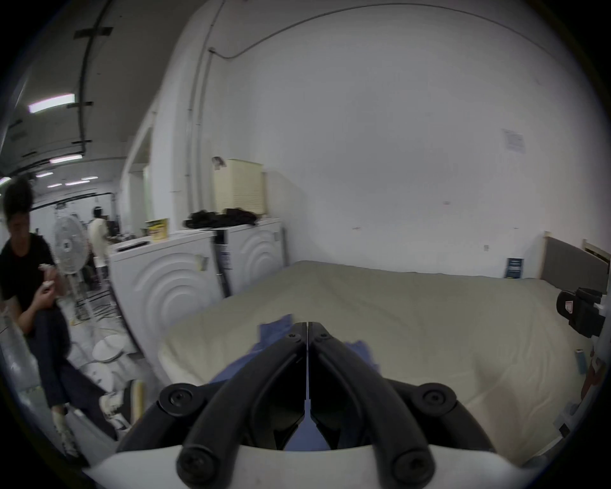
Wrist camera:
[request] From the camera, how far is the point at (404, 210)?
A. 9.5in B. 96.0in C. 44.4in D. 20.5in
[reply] C
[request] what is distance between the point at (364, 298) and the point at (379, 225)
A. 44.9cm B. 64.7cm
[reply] B
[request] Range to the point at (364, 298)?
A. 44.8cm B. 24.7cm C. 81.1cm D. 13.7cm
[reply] C
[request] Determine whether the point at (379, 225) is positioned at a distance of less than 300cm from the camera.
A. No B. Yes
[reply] B
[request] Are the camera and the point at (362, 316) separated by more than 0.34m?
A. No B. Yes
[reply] B
